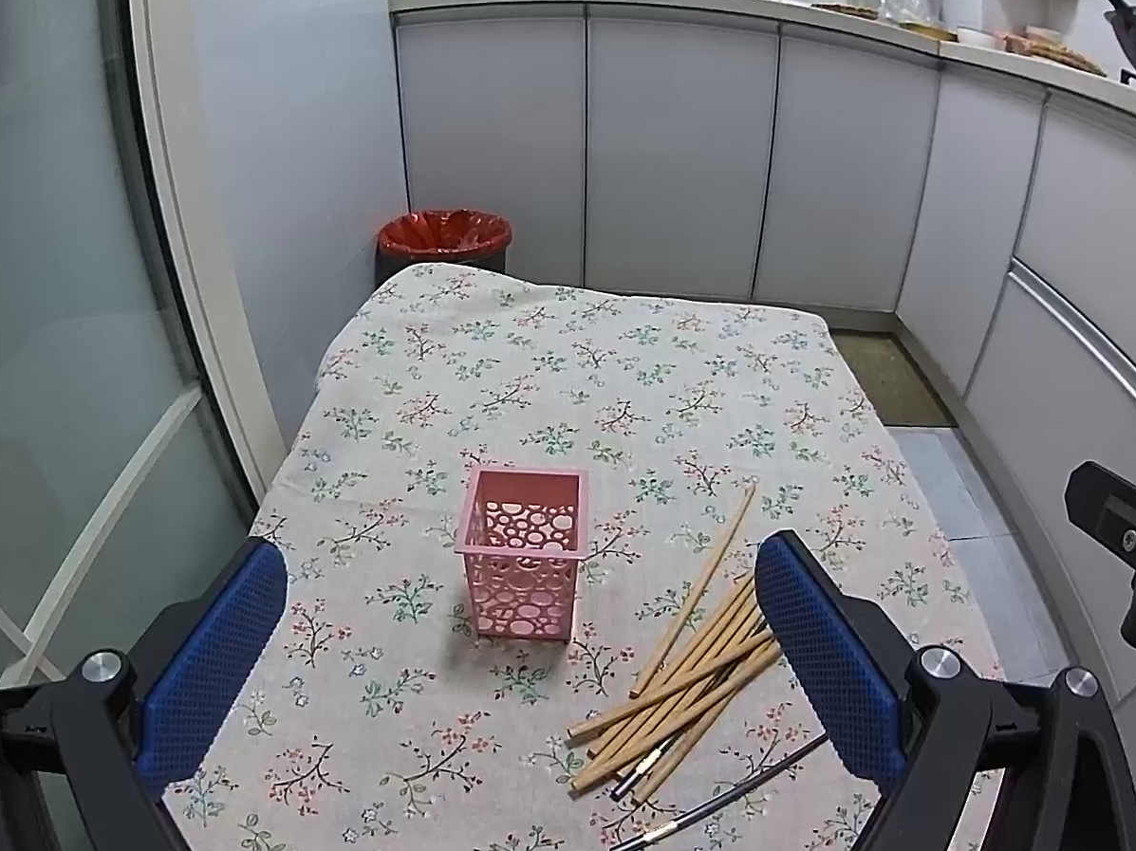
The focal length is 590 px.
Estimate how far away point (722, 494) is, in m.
0.49
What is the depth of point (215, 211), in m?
0.41
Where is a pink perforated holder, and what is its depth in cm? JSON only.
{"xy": [524, 530], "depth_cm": 41.3}
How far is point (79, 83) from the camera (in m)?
0.25
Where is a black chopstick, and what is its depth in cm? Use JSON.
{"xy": [751, 783], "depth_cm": 27.3}
